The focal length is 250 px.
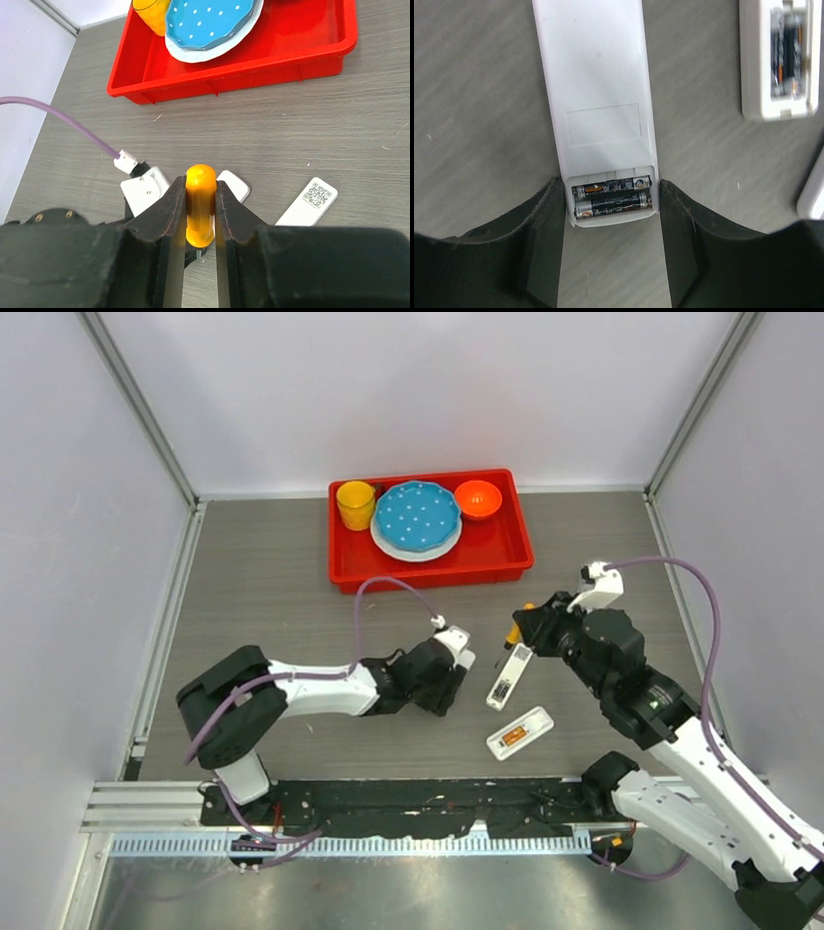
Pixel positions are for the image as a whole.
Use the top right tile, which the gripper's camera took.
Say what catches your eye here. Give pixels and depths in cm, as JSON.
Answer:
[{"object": "white remote", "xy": [600, 83], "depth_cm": 12.7}, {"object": "grey counter", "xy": [472, 115], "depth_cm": 14.0}, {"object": "batteries", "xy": [609, 205], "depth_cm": 13.9}]

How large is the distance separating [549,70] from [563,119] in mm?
25

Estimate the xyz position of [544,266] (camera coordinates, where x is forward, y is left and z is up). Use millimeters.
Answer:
(95, 28, -42)

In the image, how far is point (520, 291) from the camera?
7.3 centimetres

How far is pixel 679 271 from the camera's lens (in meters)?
0.10

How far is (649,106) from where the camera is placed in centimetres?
13.3

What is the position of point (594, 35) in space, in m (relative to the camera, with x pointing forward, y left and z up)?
(0.124, 0.012, 0.059)

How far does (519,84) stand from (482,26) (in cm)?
3.4

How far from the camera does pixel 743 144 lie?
16.2cm

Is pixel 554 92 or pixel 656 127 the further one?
pixel 656 127

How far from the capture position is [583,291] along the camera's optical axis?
16.7cm

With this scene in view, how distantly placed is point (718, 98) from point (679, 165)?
4.8 cm

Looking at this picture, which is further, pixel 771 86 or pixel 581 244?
pixel 581 244

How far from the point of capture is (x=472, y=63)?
0.14m

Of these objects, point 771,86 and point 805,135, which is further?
point 805,135

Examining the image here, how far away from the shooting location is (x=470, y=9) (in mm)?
130

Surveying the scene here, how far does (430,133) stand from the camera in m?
0.14

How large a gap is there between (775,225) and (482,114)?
0.668 feet
